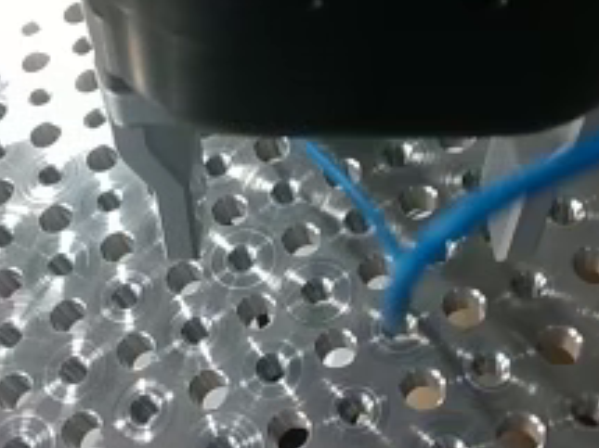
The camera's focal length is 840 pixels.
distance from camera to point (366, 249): 0.191 metres
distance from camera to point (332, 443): 0.169 metres
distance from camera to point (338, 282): 0.188 metres
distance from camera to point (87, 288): 0.199 metres
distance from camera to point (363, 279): 0.187 metres
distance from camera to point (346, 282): 0.187 metres
